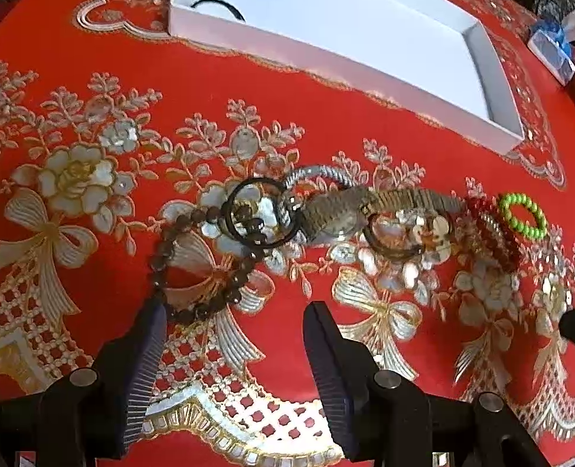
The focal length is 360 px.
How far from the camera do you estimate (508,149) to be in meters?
0.308

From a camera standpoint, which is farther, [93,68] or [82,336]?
[93,68]

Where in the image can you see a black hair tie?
[220,7]

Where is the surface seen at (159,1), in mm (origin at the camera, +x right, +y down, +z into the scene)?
(-109, -213, 267)

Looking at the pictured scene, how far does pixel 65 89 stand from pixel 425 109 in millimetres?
290

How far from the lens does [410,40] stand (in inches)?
13.51

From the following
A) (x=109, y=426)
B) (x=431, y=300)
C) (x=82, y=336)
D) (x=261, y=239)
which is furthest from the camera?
(x=431, y=300)

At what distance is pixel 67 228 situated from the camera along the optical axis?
0.182 m

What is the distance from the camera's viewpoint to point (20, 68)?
0.206 meters

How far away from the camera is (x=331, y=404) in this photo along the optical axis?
8.8cm

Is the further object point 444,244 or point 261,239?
point 444,244

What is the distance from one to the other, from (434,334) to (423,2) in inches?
15.36

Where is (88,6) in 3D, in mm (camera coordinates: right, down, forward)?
(-172, -208, 246)

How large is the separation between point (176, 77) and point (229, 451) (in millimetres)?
248

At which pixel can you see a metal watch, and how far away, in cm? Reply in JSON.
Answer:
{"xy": [341, 216], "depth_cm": 21.9}

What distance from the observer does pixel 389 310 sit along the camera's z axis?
0.224 meters

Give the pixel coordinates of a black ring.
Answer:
(258, 216)

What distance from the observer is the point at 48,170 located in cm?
18.9

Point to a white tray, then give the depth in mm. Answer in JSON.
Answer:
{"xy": [356, 16], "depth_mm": 330}

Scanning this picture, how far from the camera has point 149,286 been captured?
18.6 cm

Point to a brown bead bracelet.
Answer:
(179,270)

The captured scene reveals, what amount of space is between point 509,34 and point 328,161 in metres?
0.522
